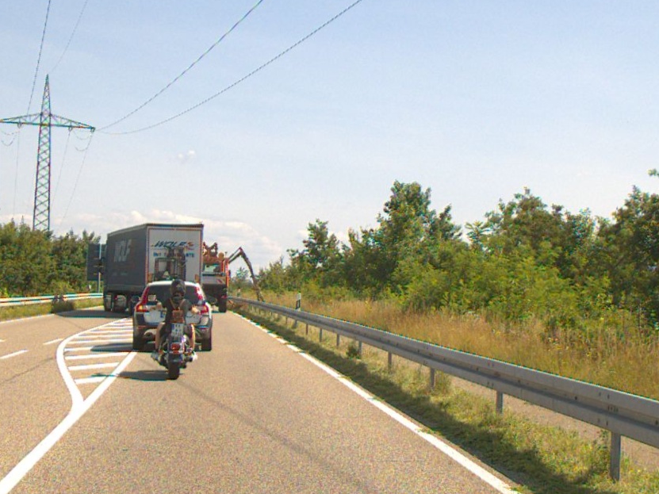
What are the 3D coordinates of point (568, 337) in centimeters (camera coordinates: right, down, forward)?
(470, 169, 2539)

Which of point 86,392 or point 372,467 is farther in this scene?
point 86,392

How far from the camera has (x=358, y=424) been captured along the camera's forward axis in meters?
14.1

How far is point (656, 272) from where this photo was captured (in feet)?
137

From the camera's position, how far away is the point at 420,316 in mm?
36568

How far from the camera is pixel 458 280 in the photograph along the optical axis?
44465mm

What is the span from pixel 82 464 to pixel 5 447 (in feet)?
4.34

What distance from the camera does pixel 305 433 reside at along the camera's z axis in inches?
521

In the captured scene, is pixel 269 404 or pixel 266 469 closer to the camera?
pixel 266 469

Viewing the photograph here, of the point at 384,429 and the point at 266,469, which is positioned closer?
the point at 266,469

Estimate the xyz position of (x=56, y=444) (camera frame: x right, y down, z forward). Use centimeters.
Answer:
(-256, 176, 1187)

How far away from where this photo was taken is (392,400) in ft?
57.1

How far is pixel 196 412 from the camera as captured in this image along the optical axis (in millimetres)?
15160

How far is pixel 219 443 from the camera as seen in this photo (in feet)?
40.0

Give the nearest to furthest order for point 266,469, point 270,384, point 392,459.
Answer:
point 266,469, point 392,459, point 270,384

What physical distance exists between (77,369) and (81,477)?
12917 mm

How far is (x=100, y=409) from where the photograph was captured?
50.3 feet

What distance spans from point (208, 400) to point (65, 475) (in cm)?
688

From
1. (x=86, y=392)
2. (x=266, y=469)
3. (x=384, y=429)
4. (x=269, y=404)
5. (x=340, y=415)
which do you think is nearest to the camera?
(x=266, y=469)

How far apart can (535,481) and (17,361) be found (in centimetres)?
1592

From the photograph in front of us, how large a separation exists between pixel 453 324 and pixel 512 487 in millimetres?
22517

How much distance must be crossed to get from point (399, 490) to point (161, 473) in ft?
6.59

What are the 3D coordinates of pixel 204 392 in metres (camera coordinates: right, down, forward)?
(-1.77, 1.96, 18.05)
